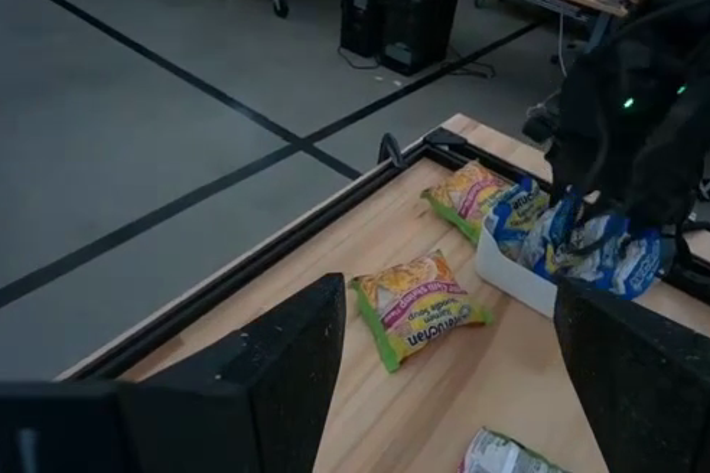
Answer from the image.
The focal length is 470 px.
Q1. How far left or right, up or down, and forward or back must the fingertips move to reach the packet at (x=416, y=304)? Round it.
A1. Left by 0.01 m, down by 0.22 m, forward by 0.37 m

